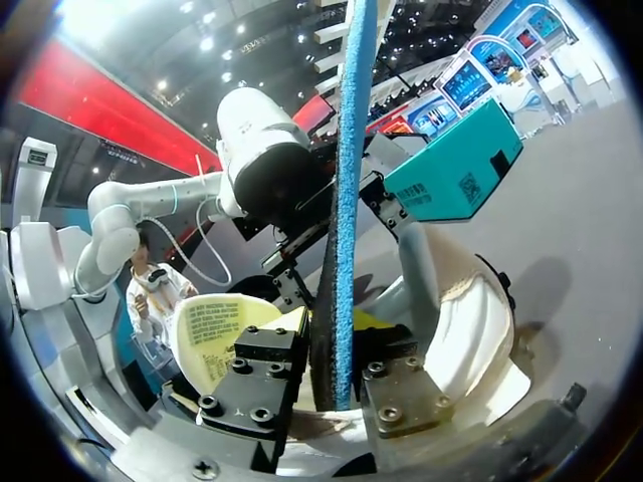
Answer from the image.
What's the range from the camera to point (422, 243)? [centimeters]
Around 9.4 centimeters.
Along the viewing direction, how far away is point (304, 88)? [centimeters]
Around 594.5 centimeters.
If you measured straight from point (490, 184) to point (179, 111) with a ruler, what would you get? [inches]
Around 255.0 inches.
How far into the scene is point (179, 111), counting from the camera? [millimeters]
Around 4058 millimeters.
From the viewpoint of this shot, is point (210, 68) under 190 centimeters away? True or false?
False.
